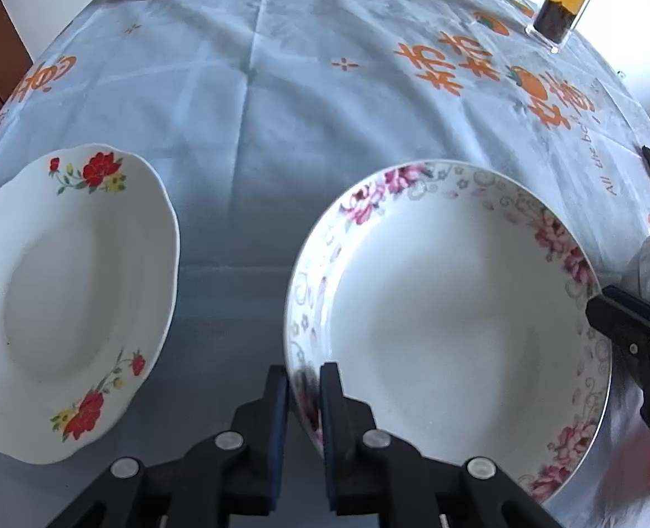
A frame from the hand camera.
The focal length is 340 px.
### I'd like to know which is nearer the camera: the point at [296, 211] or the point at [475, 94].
the point at [296, 211]

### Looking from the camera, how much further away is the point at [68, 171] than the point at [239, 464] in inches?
3.5 in

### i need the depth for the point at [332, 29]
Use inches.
10.6 in

